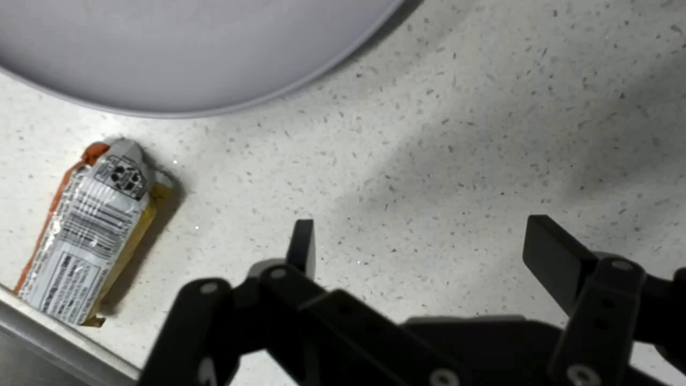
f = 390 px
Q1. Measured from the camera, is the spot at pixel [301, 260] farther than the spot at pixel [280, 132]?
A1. no

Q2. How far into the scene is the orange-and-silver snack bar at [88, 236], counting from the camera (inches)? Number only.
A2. 7.5

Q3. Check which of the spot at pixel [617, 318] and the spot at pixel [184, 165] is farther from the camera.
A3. spot at pixel [184, 165]

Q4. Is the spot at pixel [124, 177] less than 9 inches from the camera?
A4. yes

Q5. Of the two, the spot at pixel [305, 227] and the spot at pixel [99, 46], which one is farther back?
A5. spot at pixel [99, 46]

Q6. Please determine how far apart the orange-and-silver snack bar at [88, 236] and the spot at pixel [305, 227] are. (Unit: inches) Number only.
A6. 4.6

